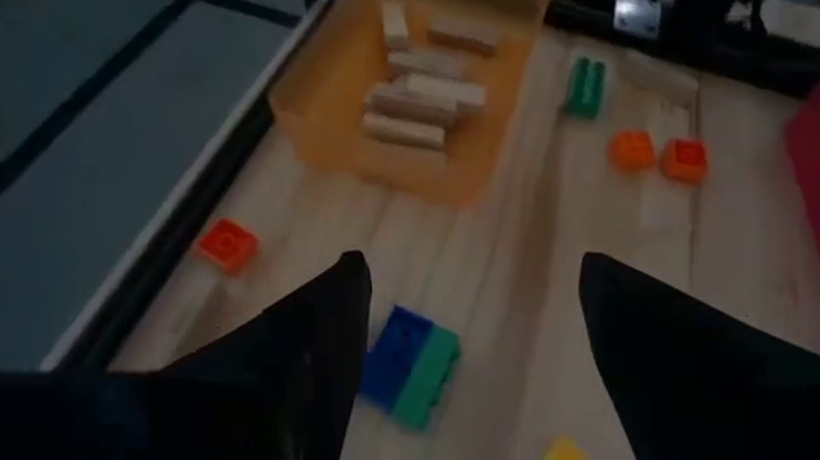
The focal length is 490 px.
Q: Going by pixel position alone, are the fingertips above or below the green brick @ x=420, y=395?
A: above
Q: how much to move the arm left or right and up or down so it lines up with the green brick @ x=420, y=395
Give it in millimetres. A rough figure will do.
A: left by 22 millimetres and down by 166 millimetres
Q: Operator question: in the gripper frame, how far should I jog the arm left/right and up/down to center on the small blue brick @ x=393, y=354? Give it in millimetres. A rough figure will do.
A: left by 40 millimetres and down by 154 millimetres
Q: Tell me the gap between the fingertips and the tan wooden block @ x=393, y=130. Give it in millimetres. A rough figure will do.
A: 325 millimetres
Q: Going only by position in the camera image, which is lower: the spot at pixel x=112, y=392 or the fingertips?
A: the spot at pixel x=112, y=392
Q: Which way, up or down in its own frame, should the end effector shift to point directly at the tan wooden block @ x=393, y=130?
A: down
